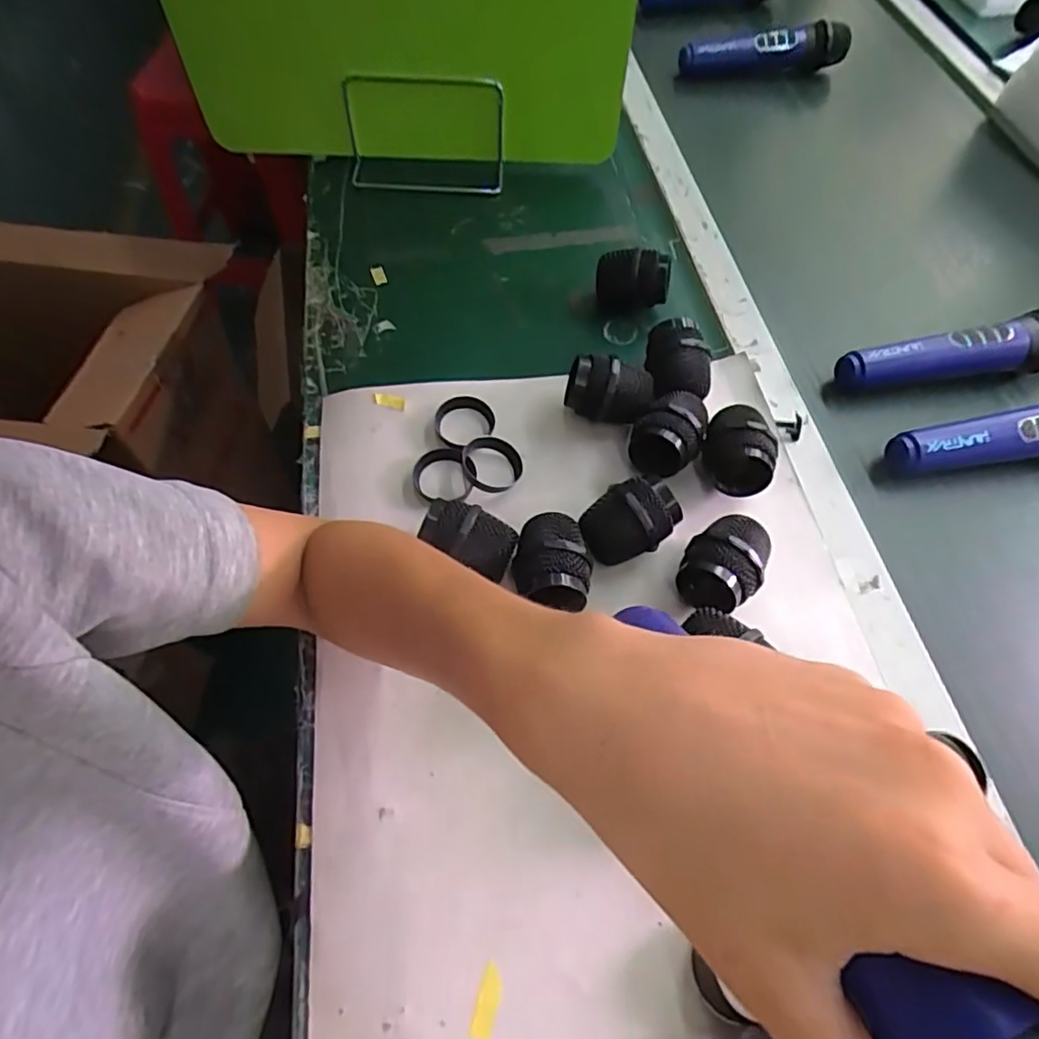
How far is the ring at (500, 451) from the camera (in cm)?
43.8
